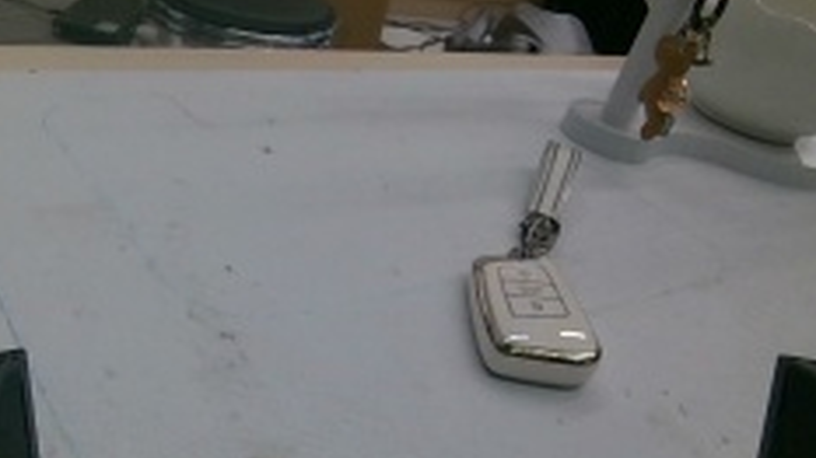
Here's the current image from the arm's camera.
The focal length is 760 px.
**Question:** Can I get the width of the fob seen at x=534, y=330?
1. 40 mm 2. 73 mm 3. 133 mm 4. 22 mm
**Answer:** 1

